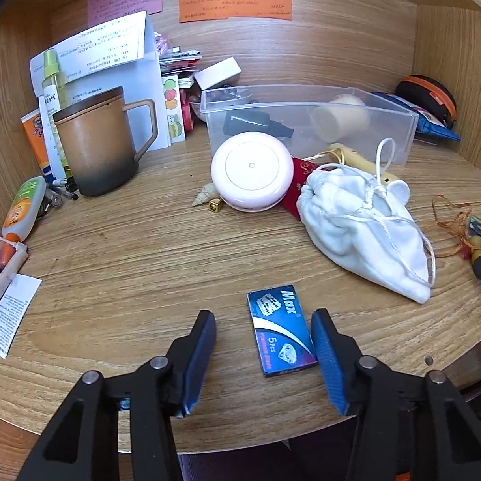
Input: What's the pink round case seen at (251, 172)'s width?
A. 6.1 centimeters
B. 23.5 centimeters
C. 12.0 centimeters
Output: A
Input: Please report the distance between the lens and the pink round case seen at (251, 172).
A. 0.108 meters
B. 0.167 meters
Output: B
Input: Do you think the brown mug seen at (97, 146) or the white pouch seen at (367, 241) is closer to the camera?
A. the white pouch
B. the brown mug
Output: A
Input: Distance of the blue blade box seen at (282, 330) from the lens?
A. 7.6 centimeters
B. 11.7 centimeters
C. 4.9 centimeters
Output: B
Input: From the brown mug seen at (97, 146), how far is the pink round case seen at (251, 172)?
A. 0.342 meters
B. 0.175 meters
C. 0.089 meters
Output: B
